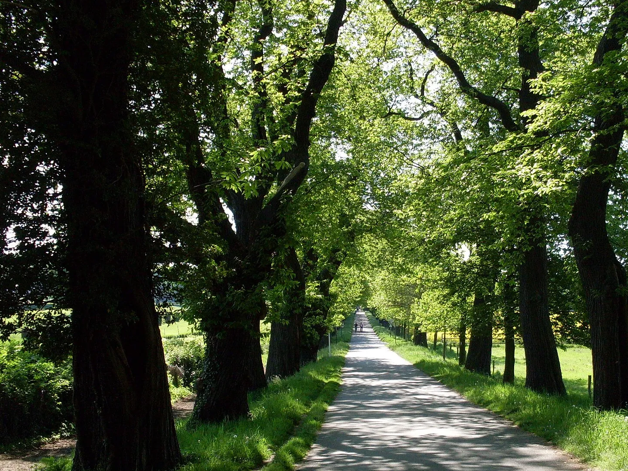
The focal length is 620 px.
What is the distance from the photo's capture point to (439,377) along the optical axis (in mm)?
24073

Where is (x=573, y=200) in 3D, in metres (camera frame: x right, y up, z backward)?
(5.50, 0.75, -12.72)

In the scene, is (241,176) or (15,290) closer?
(15,290)

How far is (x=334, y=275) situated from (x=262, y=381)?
10259 millimetres

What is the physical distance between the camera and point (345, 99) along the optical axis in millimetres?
19125

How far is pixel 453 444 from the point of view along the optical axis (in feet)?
32.0

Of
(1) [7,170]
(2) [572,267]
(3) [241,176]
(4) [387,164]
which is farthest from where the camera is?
(4) [387,164]

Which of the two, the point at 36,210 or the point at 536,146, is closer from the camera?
the point at 36,210

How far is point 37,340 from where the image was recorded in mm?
7094

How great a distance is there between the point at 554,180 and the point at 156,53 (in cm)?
639

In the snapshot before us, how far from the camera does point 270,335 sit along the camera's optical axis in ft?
75.7

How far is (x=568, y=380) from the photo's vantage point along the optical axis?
94.9 ft

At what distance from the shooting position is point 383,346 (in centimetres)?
6032

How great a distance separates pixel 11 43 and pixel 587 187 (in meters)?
9.33

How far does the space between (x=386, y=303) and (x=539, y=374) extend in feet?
118

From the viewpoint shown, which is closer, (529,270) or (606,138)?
(606,138)

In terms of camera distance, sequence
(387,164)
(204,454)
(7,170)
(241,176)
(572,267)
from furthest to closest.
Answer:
(387,164), (572,267), (241,176), (204,454), (7,170)

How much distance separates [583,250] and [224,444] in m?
7.11

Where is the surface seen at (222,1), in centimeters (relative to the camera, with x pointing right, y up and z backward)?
(-123, 317, -850)

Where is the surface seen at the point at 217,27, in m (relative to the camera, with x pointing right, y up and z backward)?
(-1.27, 2.76, -8.34)

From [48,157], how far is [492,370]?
32360 mm

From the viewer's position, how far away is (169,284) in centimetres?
806

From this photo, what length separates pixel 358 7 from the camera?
15617mm
